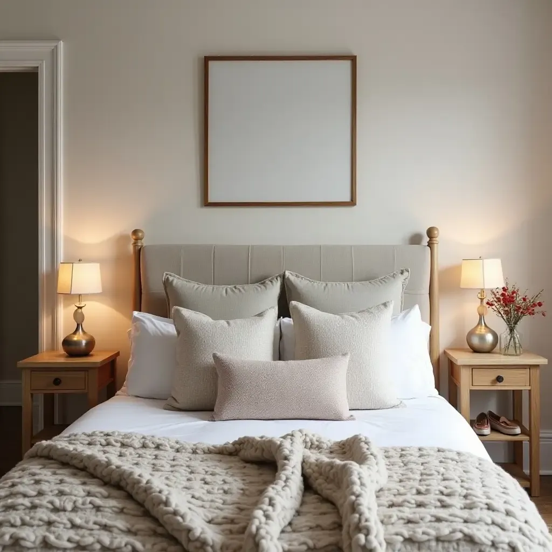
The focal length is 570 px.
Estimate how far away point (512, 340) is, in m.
2.955
